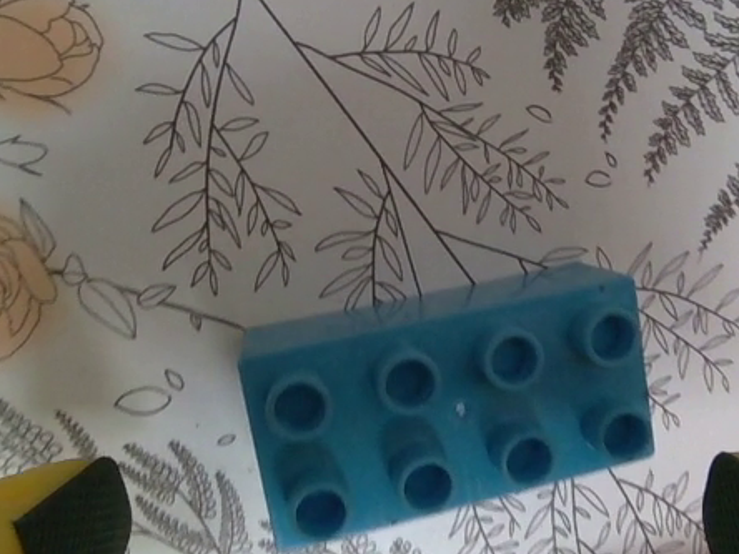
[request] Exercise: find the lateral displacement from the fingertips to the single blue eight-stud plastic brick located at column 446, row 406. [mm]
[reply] 5 mm right
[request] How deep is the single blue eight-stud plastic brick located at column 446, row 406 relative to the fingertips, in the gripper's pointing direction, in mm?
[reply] 9 mm
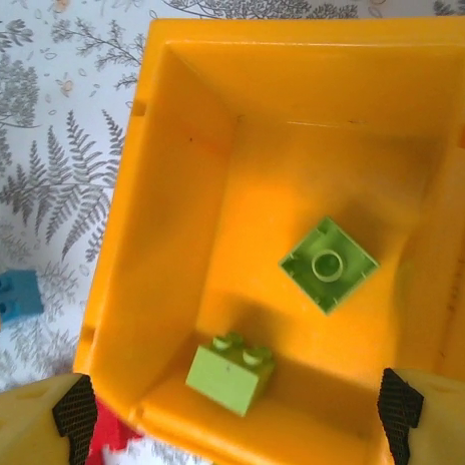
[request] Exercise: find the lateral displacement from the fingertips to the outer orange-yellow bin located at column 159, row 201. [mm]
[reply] 31 mm left
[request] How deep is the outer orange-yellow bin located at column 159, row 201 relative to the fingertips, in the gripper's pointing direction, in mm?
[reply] 86 mm
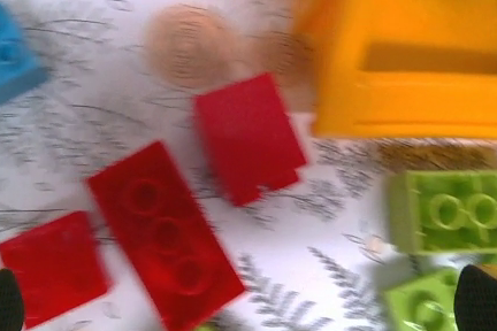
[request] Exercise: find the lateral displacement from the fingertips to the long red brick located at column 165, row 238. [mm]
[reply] 25 mm left
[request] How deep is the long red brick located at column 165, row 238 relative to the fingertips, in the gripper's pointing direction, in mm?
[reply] 57 mm
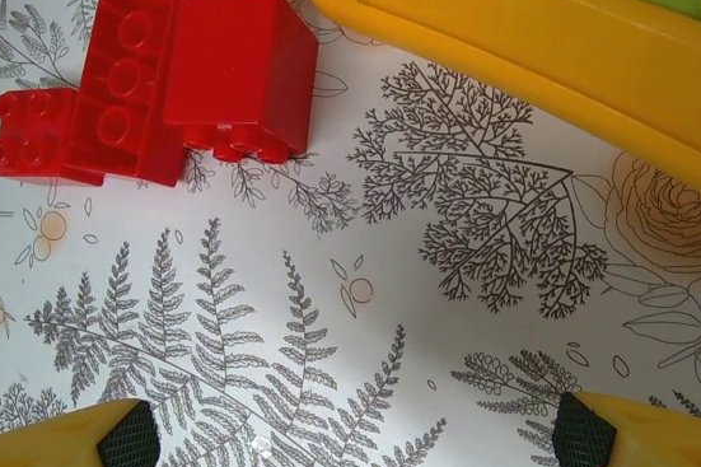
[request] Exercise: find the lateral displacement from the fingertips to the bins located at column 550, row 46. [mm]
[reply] 41 mm right
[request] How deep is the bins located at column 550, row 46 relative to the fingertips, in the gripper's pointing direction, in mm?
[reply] 40 mm
